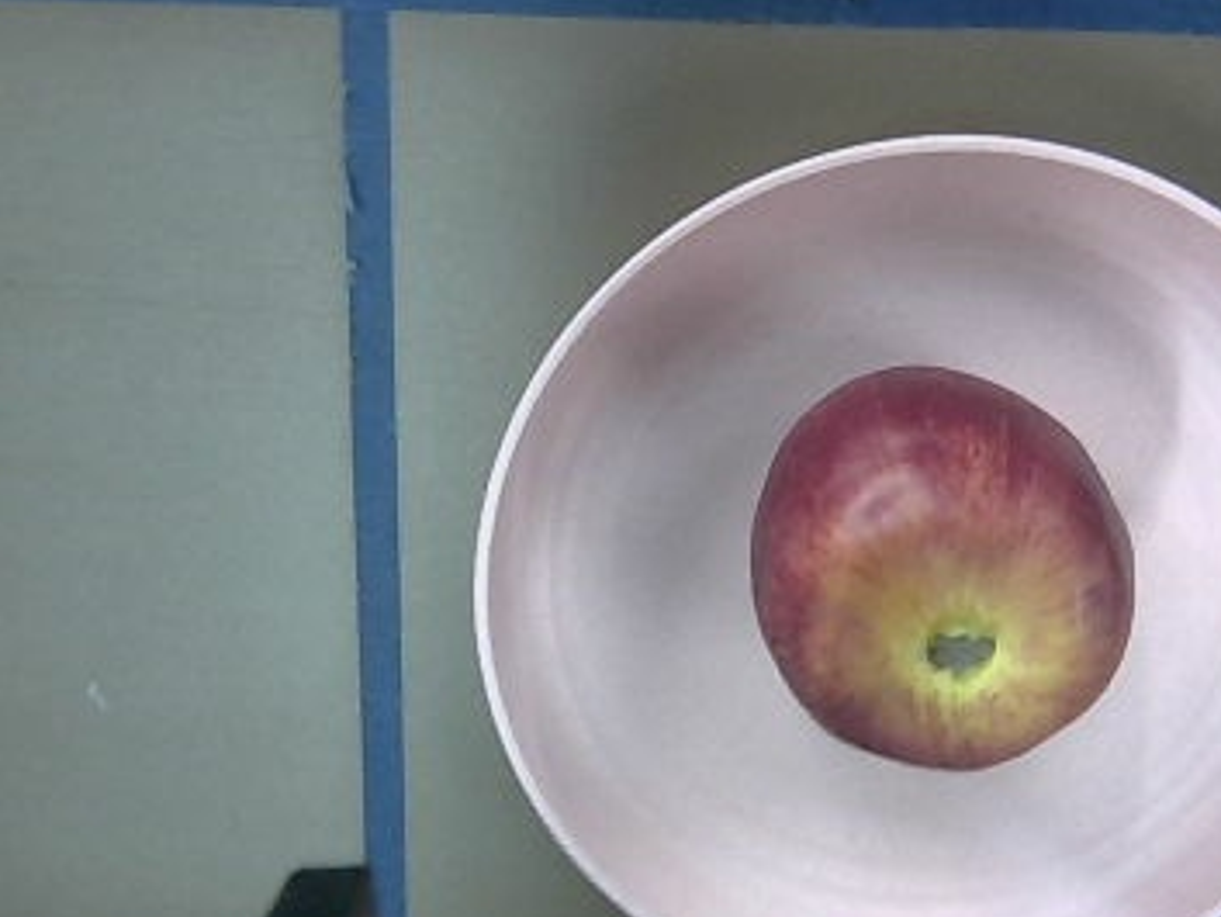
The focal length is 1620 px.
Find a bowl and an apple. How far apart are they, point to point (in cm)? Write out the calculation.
Bowl: at (842, 877), depth ≈ 37.7 cm
Apple: at (942, 548), depth ≈ 28.4 cm
Difference across the image ≈ 7.9 cm
Depth difference = 37.7 - 28.4 = 9.3 cm
Total distance = √(difference across the image² + depth difference²) = √(7.9² + 9.3²) = 12.2 cm
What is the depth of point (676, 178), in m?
0.338
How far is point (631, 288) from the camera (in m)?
0.319
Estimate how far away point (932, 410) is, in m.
0.298
